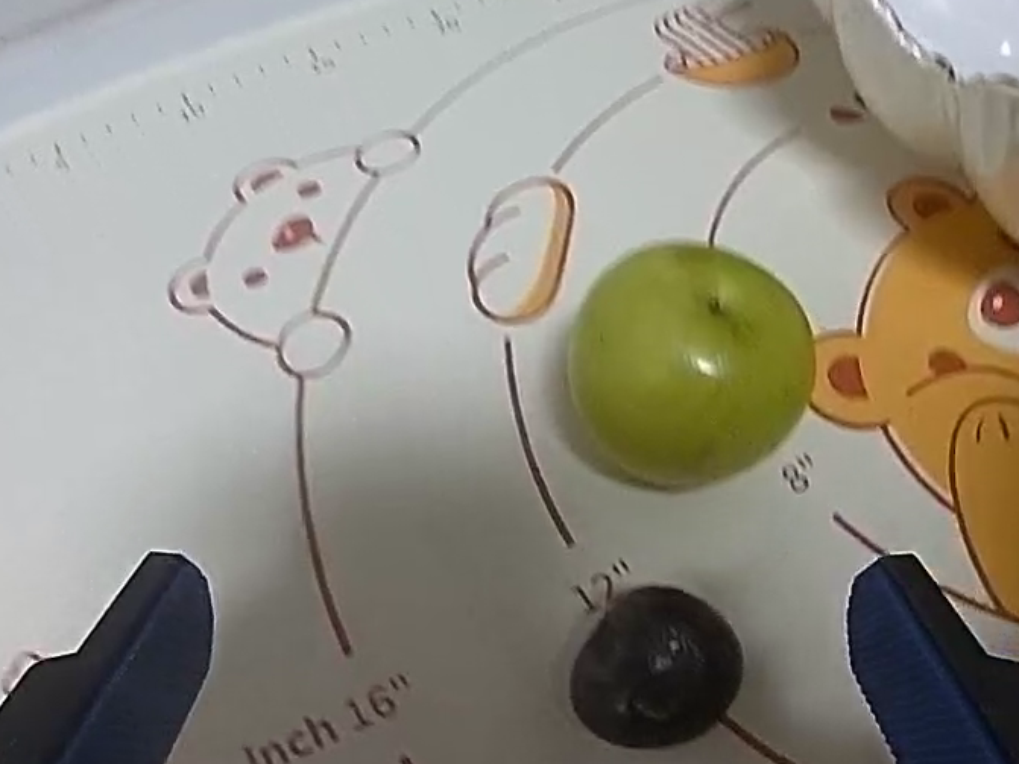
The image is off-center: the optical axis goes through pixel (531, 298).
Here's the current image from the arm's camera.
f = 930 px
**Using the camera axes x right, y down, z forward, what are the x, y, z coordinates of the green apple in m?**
0.030, 0.009, 0.165

